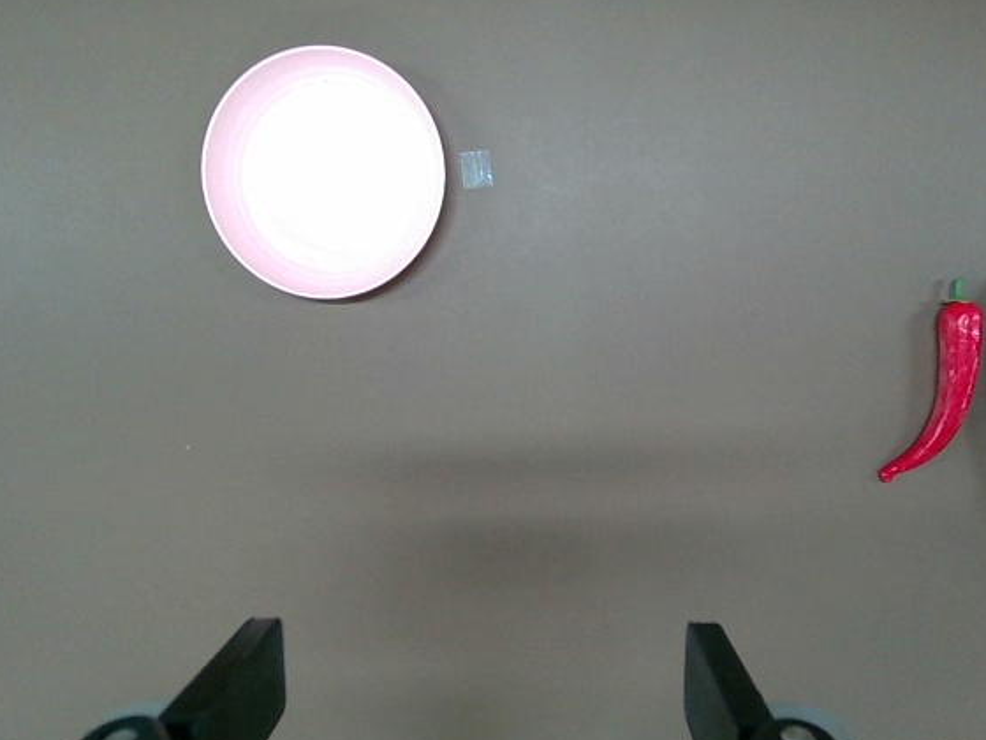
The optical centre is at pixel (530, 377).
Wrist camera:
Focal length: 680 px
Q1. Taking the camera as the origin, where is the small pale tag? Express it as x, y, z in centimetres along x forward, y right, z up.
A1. [56.3, -4.5, 17.1]

